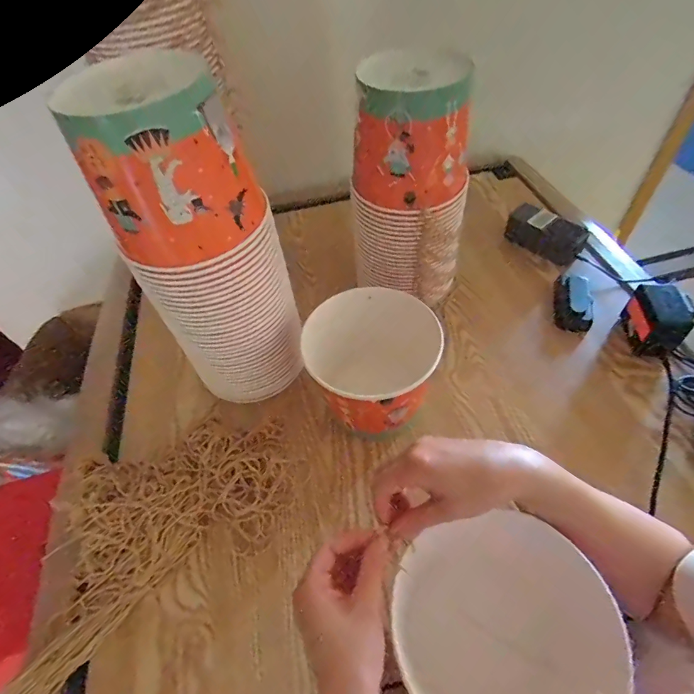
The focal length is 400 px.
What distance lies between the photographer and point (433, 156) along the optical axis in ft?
1.558

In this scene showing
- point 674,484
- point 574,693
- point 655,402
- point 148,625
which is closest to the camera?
point 574,693

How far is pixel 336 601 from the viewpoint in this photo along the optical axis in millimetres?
296

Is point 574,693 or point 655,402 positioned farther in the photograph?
point 655,402

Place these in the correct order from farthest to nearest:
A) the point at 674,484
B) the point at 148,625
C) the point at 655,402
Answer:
the point at 655,402 > the point at 674,484 > the point at 148,625

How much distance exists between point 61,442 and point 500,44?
1149 millimetres

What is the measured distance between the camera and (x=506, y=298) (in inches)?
26.75

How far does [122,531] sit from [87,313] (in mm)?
765

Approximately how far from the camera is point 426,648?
13.52 inches

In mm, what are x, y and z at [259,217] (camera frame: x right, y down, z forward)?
(-91, -134, 419)

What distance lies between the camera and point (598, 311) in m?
0.625

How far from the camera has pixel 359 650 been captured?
0.281 m

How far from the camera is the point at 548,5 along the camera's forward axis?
0.502 m

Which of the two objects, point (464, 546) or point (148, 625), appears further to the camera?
point (148, 625)

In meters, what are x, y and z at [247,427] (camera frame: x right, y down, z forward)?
(-0.136, 0.110, 0.551)

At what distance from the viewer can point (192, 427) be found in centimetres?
55.4

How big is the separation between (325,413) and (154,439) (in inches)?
9.40

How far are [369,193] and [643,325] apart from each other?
1.407 ft

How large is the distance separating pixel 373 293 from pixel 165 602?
0.424 metres

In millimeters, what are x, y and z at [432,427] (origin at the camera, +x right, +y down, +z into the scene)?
(113, 106, 535)

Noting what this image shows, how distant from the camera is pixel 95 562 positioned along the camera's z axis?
1.446ft

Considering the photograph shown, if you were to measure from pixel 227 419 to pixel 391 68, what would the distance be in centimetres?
47.9

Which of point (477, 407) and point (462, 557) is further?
point (477, 407)
